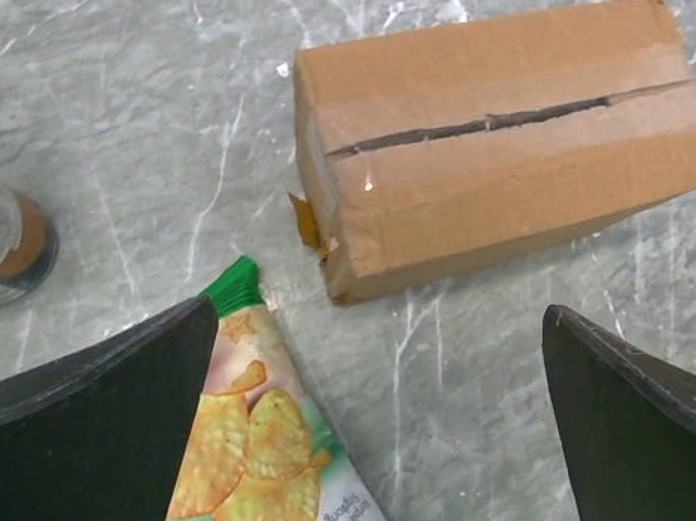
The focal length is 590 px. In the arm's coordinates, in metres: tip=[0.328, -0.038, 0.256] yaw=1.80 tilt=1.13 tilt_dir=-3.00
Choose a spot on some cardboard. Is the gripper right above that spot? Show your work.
Cardboard: pixel (476, 145)
Where the gripper would land: (323, 360)
Gap right in the picture ≈ 0.058 m
Gap up in the picture ≈ 0.093 m
Picture right, in the arm's axes = (cos(yaw), sin(yaw)) = (cos(1.80), sin(1.80)) = (-0.227, 0.974)
Picture up, in the arm's axes = (-sin(yaw), cos(yaw)) = (-0.974, -0.227)
Move = gap right · picture right + gap up · picture up = 0.058 · (-0.227, 0.974) + 0.093 · (-0.974, -0.227) = (-0.104, 0.035) m
Target = tip + move = (0.328, -0.038) + (-0.104, 0.035) = (0.224, -0.003) m
Distance to move = √((-0.104)² + 0.035²) = 0.110 m
Lined up (within 0.02 m)? 0.110 ≥ 0.02, so no
